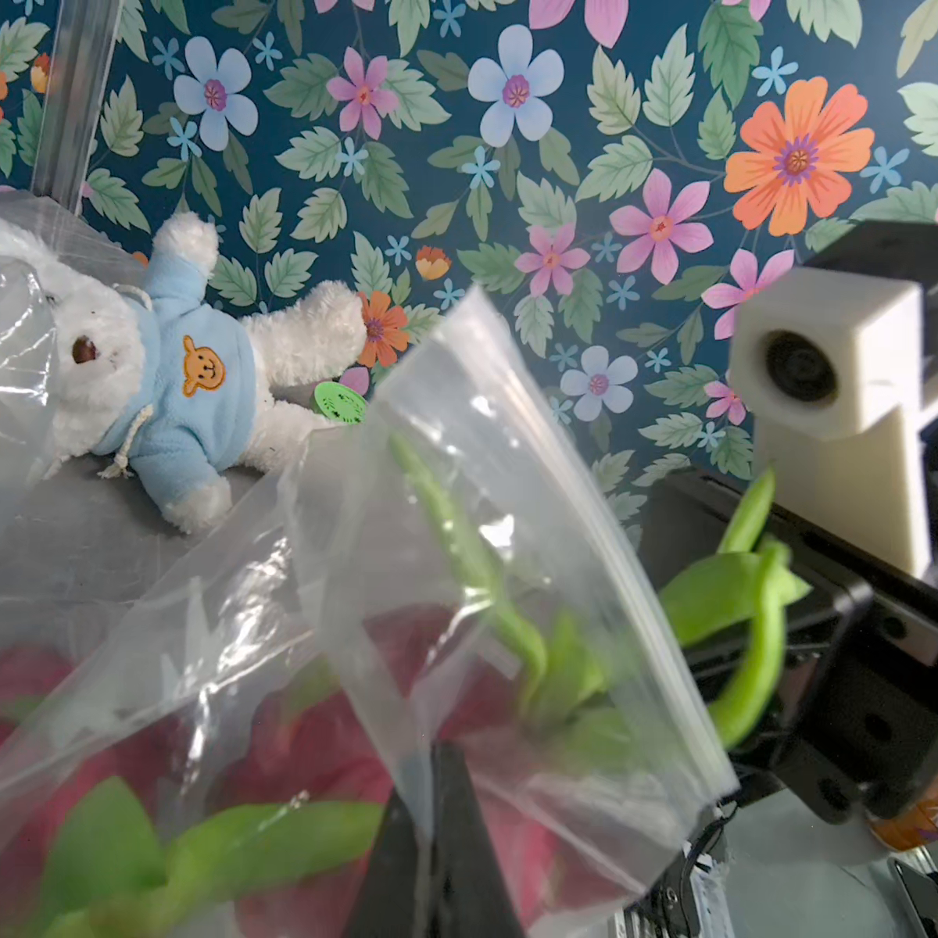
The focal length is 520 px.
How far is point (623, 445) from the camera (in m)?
0.658
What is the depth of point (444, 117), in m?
0.517
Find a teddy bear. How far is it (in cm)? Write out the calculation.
Position in the image: (170, 373)
Edge pixels: (86, 453), (189, 213)
Size in the image = √((189 - 86)² + (453 - 213)²) = 261 px
Physical size ≈ 17.9 cm
Distance from the camera = focal length × physical size / size in the image = 520 × 17.9 / 261 = 35.7 cm
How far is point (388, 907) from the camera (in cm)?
6.0
